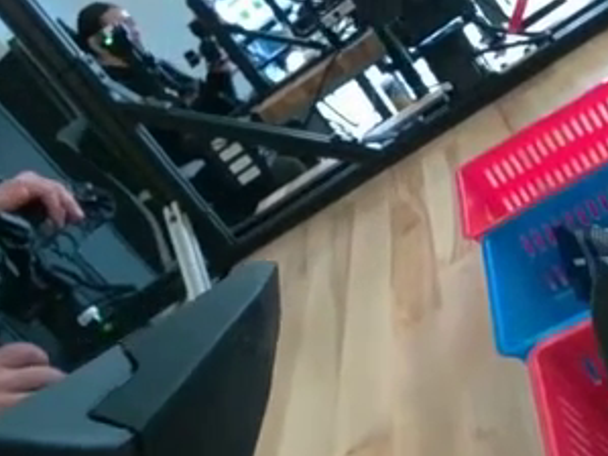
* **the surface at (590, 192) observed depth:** 34.7 cm
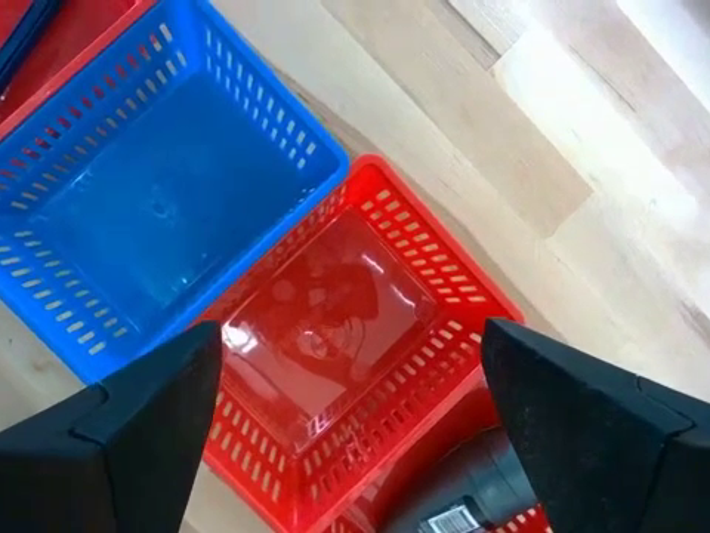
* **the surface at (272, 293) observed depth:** 27.0 cm
